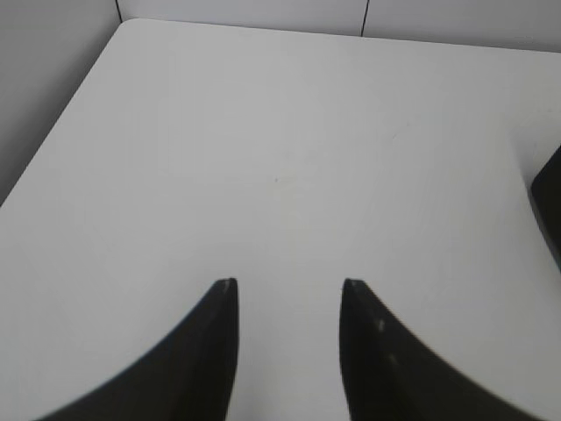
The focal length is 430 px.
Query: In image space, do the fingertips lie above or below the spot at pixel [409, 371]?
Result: Above
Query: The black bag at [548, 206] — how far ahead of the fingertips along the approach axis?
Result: 11 inches
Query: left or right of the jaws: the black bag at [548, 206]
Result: Right
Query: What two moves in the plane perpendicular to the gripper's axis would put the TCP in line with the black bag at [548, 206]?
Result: Right by 10 inches / down by 3 inches
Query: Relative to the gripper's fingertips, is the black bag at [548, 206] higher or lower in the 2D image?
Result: Higher
